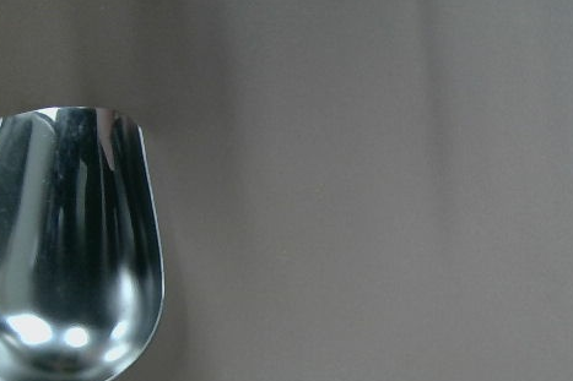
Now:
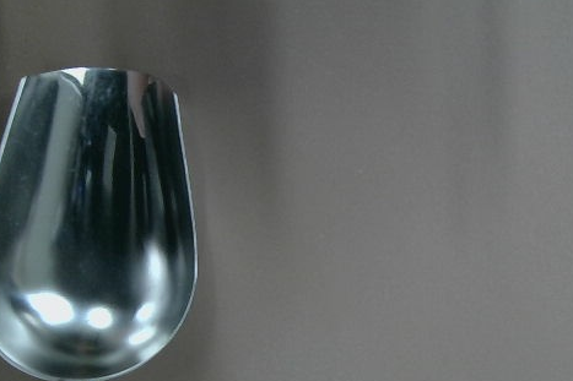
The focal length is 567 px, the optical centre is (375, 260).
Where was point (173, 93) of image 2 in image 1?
[138, 127]
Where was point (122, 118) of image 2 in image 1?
[92, 152]
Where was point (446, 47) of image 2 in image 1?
[391, 74]
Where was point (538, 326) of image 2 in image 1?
[492, 329]
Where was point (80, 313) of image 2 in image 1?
[58, 333]
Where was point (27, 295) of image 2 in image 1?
[8, 318]
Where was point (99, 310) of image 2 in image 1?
[76, 330]
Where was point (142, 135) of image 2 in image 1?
[111, 167]
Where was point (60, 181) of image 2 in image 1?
[36, 212]
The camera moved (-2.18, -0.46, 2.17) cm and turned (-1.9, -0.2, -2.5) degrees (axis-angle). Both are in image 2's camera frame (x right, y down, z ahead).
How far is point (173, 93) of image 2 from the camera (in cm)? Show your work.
Match in image 1: (138, 127)
Lens distortion: small
Without the rotation = (138, 127) rotated by (1.9, 0.2, 2.5) degrees = (145, 97)
Disparity in x = 145 − 173 = -28 px
Pixels from centre = 145 − 375 = -230 px
Depth = (focal length × move right − pixels from centre × move ahead) / disparity = (567 × (-2.18) − (-230) × 2.17) / (-28) = (-1236.06 − (-499.1)) / (-28) = -736.96 / (-28) = 26.3 cm
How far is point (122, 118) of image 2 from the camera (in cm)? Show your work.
Match in image 1: (92, 152)
Lens distortion: small
Without the rotation = (92, 152) rotated by (1.9, 0.2, 2.5) degrees = (98, 120)
Disparity in x = 98 − 122 = -24 px
Pixels from centre = 98 − 375 = -277 px
Depth = (focal length × move right − pixels from centre × move ahead) / disparity = (567 × (-2.18) − (-277) × 2.17) / (-24) = (-1236.06 − (-601.09)) / (-24) = -634.97 / (-24) = 26.5 cm
